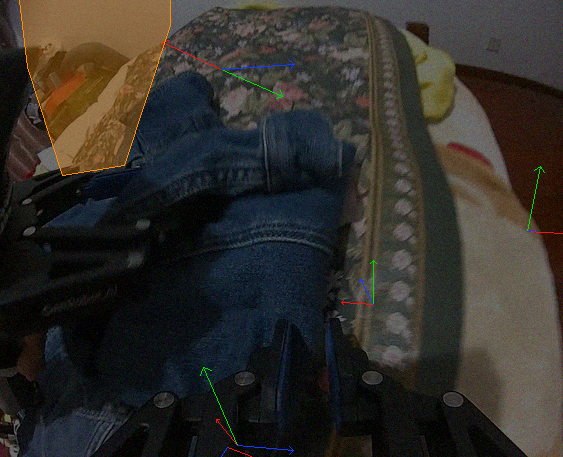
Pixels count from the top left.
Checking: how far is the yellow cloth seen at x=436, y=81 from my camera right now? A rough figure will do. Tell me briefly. Close to 271 millimeters.
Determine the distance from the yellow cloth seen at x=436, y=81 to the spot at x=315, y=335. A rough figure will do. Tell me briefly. Straight line: 347 millimeters.
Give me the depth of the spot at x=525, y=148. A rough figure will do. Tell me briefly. About 788 millimeters.
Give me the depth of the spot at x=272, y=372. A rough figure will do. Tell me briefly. About 76 millimeters.
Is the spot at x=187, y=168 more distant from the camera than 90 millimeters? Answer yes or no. yes
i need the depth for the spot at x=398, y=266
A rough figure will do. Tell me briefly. Maybe 146 millimeters.
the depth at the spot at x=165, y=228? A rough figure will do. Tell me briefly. Close to 126 millimeters.
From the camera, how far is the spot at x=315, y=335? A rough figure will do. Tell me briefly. Approximately 118 millimeters.
